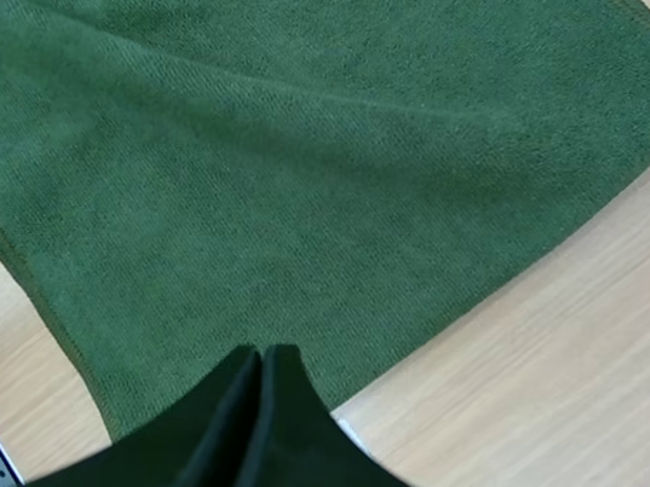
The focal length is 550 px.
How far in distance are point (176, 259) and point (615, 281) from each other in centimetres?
21.9

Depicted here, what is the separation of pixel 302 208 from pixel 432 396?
113 millimetres

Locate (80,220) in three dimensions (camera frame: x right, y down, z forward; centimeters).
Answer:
(-13.0, -1.3, 29.3)

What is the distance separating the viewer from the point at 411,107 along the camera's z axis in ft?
0.923

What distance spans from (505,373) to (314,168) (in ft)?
0.453

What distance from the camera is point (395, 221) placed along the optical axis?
27.7 centimetres

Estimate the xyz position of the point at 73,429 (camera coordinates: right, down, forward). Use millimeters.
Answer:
(-129, 95, 286)

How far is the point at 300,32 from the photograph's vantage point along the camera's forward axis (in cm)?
29.1

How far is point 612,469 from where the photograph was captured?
0.853ft

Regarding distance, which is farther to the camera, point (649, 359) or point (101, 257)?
point (101, 257)

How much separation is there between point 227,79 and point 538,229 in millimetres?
178

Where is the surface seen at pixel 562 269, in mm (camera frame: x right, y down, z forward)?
(116, 13, 270)

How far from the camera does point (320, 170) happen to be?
28.3 centimetres

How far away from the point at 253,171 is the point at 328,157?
0.040 metres

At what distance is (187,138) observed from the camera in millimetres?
291

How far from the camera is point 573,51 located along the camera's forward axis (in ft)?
0.904

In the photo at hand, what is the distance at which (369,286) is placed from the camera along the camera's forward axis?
276 millimetres

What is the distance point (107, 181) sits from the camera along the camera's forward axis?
0.961 feet

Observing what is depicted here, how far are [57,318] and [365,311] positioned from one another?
161mm
